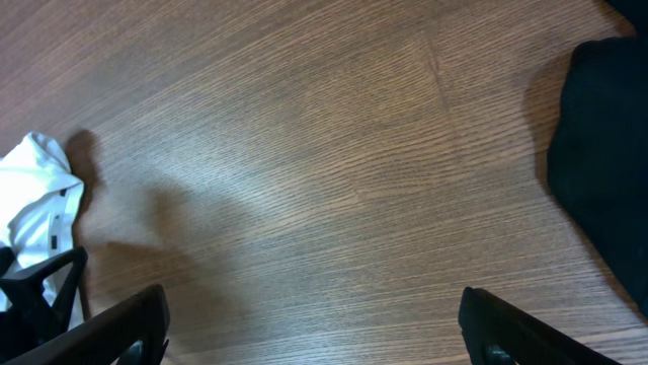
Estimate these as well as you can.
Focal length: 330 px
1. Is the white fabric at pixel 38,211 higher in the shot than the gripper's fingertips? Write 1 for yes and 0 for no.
1
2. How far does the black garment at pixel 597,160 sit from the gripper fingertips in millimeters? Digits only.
193
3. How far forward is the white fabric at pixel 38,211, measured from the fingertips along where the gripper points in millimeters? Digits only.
196
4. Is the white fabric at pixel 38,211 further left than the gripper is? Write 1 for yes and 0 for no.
1
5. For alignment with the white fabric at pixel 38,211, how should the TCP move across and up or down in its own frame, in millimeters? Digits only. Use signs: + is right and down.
(-270, 83)
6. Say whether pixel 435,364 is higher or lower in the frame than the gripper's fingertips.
lower
